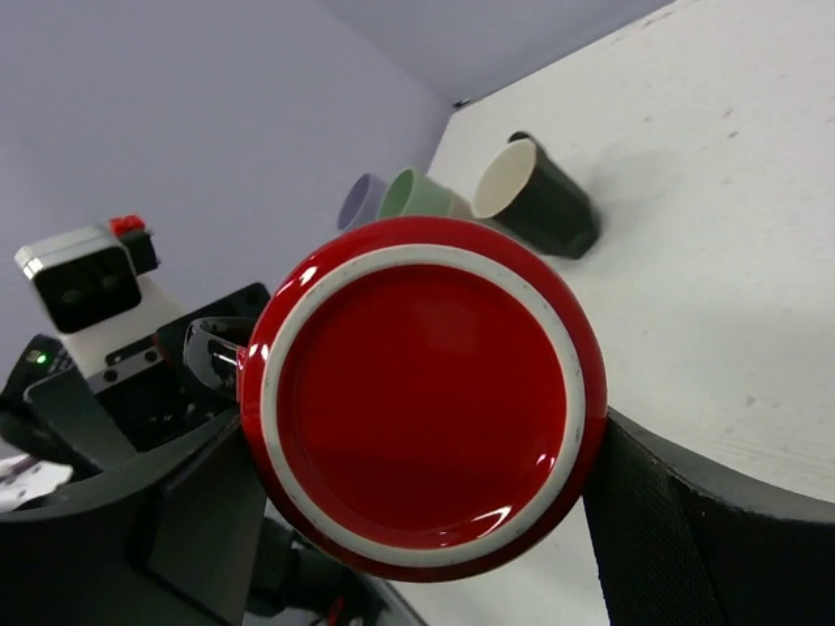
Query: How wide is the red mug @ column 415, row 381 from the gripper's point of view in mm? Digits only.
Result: 75
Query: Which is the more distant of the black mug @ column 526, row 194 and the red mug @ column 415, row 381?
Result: black mug
